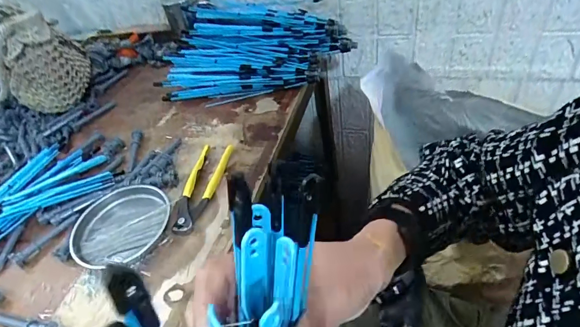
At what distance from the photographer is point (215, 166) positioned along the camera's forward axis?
572 mm

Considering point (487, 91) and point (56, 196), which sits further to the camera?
point (487, 91)

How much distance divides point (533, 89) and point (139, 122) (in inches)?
32.86

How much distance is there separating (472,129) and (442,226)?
47.9cm

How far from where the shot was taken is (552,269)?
9.27 inches

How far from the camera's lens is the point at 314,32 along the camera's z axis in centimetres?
73.4

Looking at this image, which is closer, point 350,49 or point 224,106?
point 224,106

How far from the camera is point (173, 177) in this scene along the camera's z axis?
550mm

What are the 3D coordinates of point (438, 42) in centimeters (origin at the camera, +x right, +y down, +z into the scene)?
(32.8, -26.7, 79.7)

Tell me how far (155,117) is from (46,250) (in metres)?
0.30

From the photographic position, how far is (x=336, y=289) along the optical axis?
0.660ft

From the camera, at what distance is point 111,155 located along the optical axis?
624 mm

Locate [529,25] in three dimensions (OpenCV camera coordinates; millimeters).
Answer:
(473, -272, 713)

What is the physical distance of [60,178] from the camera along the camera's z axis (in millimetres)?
574

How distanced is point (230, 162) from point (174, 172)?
3.40 inches

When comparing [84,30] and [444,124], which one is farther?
[84,30]

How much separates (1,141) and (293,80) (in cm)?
57.1

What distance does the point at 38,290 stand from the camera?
0.45 meters

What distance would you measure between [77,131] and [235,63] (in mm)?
337

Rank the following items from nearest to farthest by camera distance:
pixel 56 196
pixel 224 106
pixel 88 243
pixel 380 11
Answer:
pixel 88 243
pixel 56 196
pixel 224 106
pixel 380 11

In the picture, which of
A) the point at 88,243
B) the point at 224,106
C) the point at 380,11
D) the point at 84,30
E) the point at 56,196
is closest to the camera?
the point at 88,243

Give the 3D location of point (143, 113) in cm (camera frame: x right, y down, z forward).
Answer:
(-28.4, -9.6, 70.2)

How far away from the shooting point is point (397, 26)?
2.645 feet
